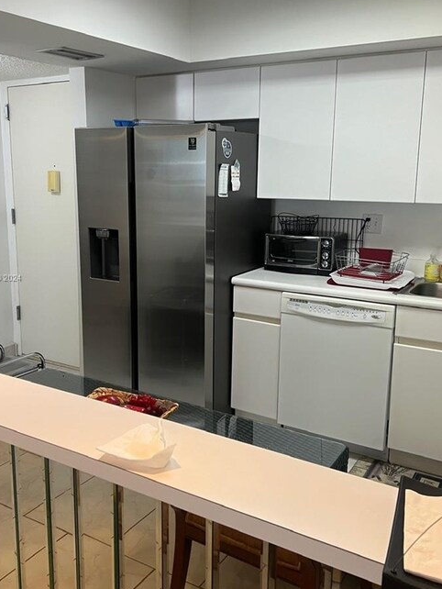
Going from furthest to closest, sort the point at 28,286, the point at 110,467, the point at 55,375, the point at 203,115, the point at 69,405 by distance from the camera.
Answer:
the point at 28,286 > the point at 203,115 > the point at 55,375 > the point at 69,405 > the point at 110,467

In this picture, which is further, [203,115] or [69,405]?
[203,115]

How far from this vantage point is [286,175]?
3375 millimetres

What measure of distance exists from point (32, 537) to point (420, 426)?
1919 millimetres

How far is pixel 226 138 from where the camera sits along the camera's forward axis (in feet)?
10.3

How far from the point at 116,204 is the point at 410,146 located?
169cm

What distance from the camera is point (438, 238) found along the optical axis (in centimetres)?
331

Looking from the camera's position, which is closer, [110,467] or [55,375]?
[110,467]

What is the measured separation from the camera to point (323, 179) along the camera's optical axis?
10.7 ft

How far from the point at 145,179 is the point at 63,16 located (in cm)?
105

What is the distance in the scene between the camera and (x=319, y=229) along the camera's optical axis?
3653 millimetres

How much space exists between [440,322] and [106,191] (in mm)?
2022

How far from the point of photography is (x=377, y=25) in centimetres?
278

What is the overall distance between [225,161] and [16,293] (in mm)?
2304

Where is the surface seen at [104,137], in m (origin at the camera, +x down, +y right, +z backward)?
(-0.95, -0.70, -3.37)

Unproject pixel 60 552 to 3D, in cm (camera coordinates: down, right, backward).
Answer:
(101, -63, -222)

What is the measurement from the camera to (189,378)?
11.1 ft

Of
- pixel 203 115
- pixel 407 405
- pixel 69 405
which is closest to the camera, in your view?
pixel 69 405

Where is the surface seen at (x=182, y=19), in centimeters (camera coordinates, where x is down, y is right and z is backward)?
(-159, -23, -321)

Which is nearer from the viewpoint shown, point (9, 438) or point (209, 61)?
point (9, 438)

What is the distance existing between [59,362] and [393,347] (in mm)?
2675

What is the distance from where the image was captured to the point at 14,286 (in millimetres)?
4545

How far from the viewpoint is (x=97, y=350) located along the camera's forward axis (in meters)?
3.69
